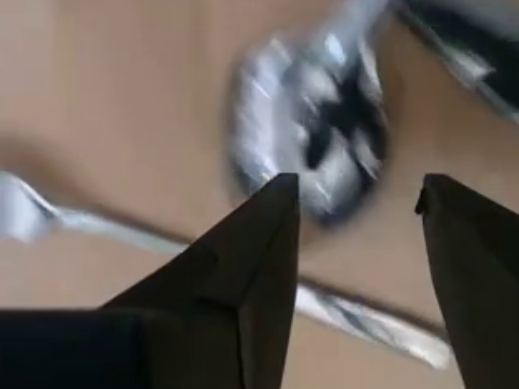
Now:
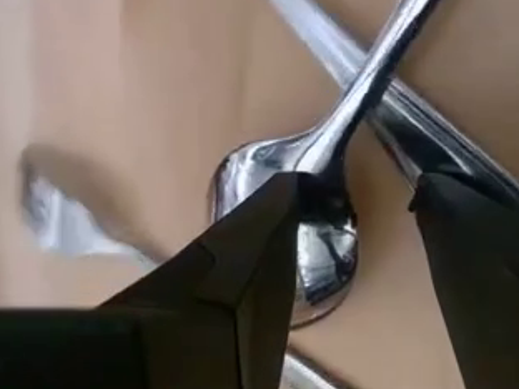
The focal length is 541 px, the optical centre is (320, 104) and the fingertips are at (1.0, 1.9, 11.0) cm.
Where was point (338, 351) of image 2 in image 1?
[362, 269]
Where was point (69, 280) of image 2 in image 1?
[3, 262]
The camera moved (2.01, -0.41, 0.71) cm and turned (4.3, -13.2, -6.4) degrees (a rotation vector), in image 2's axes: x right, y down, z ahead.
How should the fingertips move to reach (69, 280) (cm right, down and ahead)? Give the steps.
Match in image 1: (3, 262)
Lens distortion: small
With the camera's turn undone = (3, 262) rotated by (-4.3, 13.2, 6.4) degrees = (132, 261)
Parallax in x = 132 - 69 = 63 px
Pixels from centre = 132 - 320 = -188 px
Depth = (focal length * move right - pixels from centre * move ahead) / parallax = (541 * 2.01 - (-188) * 0.71) / 63 = (1087.41 - (-133.48)) / 63 = 1220.89 / 63 = 19.4 cm
Right of the camera = (x - centre x) * depth / focal length = (69 - 320) * 19.4 / 541 = -9.0 cm
Down from the camera = (y - centre y) * depth / focal length = (280 - 104) * 19.4 / 541 = 6.3 cm
Offset = (right, down, depth) - fingertips = (-9.0, 6.3, 19.4) - (1.0, 1.9, 11.0) = (-10.0, 4.4, 8.4) cm
If I closed now, would that point be between the fingertips? no
